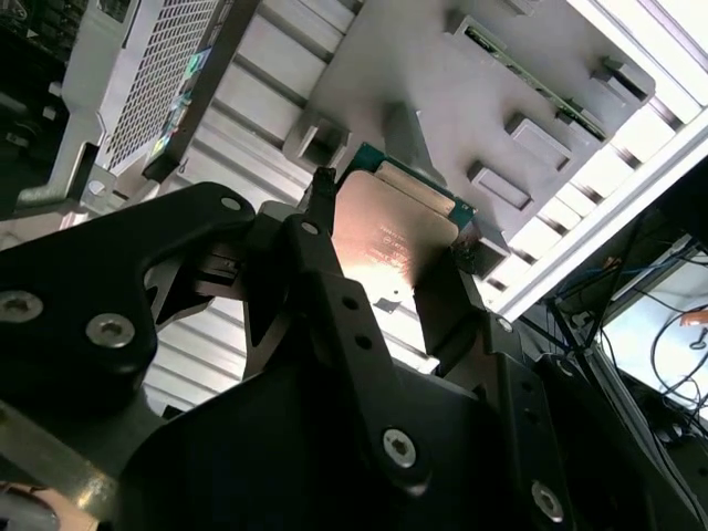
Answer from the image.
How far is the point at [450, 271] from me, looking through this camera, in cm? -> About 14.2 cm.
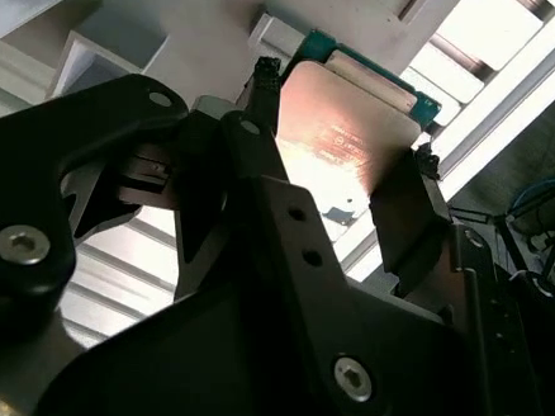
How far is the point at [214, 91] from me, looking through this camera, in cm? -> About 26.0 cm.
